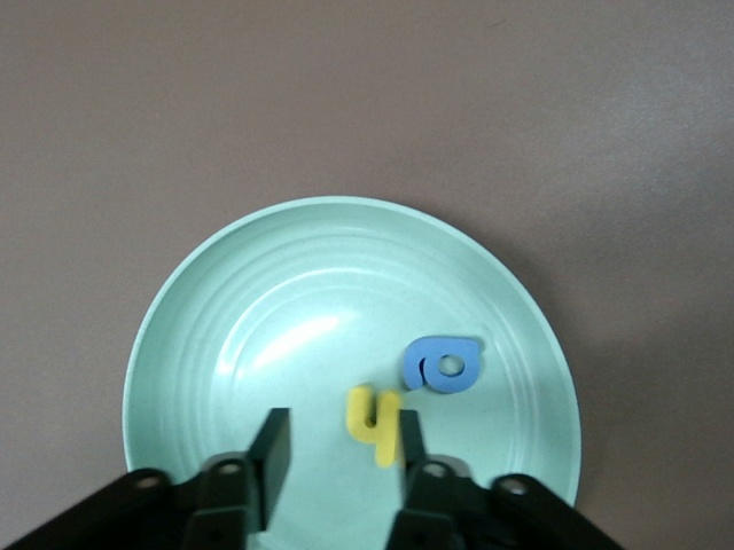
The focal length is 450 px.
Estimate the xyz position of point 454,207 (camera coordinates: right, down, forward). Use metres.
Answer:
(0.039, -0.033, 0.205)

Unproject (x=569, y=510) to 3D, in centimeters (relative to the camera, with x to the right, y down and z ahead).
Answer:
(4.5, 5.3, 10.0)

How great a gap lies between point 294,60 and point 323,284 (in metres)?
0.113

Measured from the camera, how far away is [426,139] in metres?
0.207

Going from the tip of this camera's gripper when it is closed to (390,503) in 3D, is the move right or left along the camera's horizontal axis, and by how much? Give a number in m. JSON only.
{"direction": "right", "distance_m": 0.020}

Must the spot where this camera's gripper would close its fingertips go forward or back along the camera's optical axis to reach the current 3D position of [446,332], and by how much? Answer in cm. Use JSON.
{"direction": "forward", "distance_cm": 3.6}

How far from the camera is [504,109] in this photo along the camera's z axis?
7.91 inches

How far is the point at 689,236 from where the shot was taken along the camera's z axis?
7.35 inches

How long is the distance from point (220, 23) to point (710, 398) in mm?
288

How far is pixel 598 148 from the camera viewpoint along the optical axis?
0.635 feet

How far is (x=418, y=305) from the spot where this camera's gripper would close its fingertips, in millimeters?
71

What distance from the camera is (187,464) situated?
218 mm

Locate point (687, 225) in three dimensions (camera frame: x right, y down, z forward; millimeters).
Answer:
(135, -23, 187)

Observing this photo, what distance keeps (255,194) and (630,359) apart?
0.190m

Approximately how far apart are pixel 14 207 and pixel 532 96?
28.2 centimetres

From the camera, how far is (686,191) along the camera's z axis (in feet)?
0.614

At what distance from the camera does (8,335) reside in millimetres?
250

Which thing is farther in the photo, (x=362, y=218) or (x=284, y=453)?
(x=362, y=218)

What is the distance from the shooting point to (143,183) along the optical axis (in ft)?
0.769

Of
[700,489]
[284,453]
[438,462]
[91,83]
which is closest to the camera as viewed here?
[438,462]

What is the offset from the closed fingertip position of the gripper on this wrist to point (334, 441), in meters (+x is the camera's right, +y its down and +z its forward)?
(-0.007, 0.015, 0.047)

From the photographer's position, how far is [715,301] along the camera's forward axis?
18.5 cm

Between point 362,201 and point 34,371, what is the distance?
0.212 metres

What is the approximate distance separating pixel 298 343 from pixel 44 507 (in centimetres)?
17.8

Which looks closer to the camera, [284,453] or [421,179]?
[284,453]

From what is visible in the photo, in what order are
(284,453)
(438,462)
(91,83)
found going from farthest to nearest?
(91,83) > (284,453) > (438,462)

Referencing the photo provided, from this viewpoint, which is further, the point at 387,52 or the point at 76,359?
the point at 76,359
